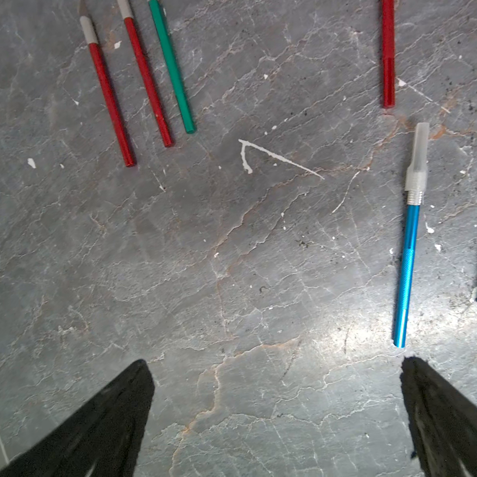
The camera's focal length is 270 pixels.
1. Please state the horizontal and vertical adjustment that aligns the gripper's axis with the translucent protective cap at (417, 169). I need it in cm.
right by 8.9 centimeters / up by 4.2 centimeters
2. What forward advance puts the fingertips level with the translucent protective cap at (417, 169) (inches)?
approx. 4.2 inches
